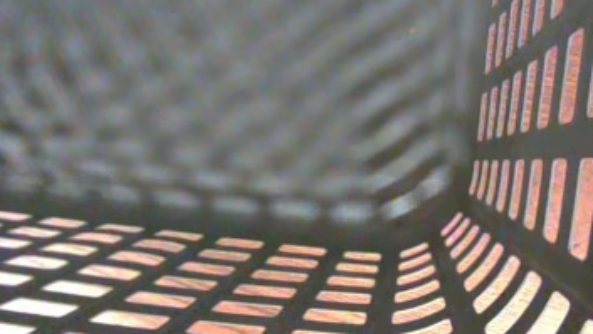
The image puts the spot at pixel (172, 168) at a depth of 34.8 cm.
The image puts the spot at pixel (131, 232) at a depth of 33.2 cm.
The image puts the spot at pixel (39, 46) at a depth of 36.8 cm.
The image puts the spot at pixel (402, 230) at a depth of 31.3 cm.
The image puts the spot at pixel (358, 106) at a depth of 32.0 cm.
The image puts the spot at pixel (474, 136) at a depth of 30.2 cm.
From the viewpoint of this photo, the spot at pixel (335, 93) is 32.3 cm away.
The real-world distance between the spot at pixel (335, 93) and the spot at pixel (39, 46) is approximately 18.9 cm.
